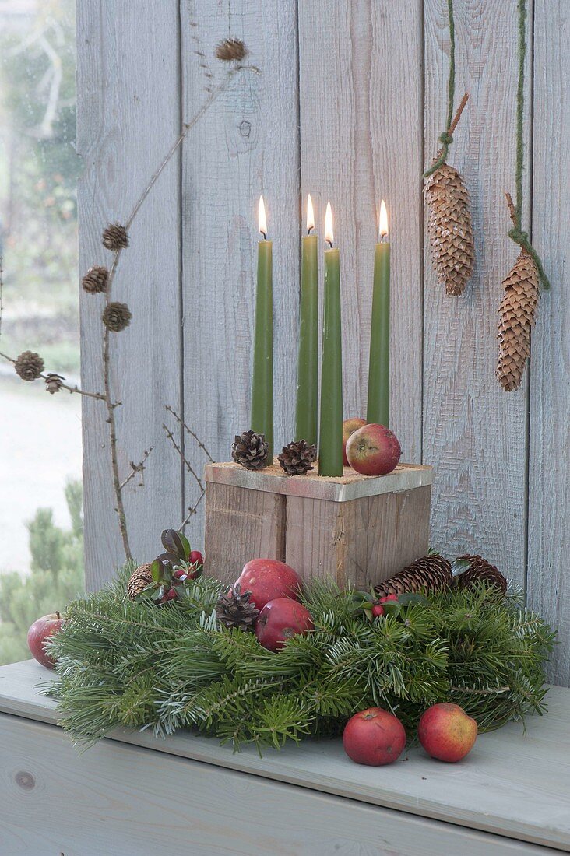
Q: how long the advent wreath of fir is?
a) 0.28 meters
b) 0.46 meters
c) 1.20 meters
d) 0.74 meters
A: b) 0.46 meters
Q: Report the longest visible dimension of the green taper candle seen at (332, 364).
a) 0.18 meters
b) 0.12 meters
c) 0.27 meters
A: c) 0.27 meters
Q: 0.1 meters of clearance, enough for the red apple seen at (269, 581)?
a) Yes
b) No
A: a) Yes
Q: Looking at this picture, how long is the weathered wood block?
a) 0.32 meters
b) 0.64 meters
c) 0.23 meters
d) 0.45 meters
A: c) 0.23 meters
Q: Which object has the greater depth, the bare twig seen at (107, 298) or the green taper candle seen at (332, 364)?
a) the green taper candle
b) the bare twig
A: b) the bare twig
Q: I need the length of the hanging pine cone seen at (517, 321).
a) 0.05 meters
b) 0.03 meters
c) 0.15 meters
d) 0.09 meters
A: c) 0.15 meters
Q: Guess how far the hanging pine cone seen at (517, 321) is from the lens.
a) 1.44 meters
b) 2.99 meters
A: a) 1.44 meters
